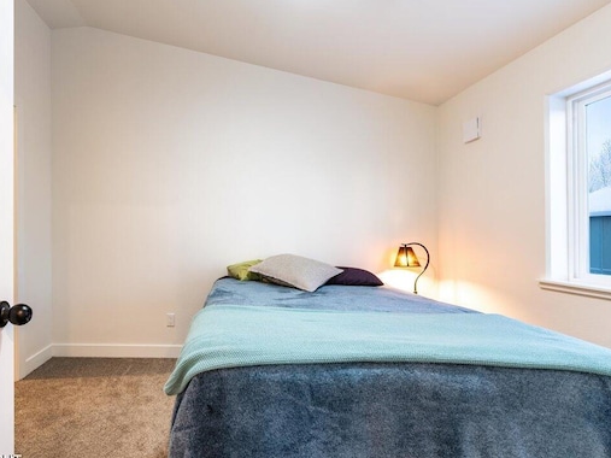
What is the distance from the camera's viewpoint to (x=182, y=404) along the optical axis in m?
0.87

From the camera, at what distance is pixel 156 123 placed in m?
2.65

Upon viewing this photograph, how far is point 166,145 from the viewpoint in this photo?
2.67m

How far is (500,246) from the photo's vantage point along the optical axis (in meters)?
2.53

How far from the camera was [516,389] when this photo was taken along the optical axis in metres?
0.99

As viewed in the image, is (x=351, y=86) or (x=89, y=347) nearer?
(x=89, y=347)

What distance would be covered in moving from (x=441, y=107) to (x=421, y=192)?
32.0 inches

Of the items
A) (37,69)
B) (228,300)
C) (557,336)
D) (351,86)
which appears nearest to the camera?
(557,336)

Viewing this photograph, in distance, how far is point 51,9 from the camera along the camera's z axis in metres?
2.31

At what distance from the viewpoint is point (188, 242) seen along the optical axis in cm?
270

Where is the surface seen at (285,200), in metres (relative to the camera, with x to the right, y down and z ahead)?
(-0.19, -0.25, 2.91)

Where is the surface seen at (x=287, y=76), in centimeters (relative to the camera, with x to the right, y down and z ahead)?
(-18, -137, 295)

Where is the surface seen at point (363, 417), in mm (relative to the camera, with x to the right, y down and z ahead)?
(152, 512, 921)

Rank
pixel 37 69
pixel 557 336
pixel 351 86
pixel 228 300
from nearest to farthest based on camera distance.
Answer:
pixel 557 336, pixel 228 300, pixel 37 69, pixel 351 86

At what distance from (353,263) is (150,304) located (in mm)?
1799

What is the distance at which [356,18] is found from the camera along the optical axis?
2.14 metres

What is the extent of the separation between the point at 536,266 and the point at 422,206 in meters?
1.14

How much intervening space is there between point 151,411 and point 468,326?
1699 mm

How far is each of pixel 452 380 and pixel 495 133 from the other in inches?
86.0

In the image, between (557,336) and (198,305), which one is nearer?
(557,336)

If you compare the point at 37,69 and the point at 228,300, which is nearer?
the point at 228,300

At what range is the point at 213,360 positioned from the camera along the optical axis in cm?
90

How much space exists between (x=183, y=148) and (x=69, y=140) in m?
0.91
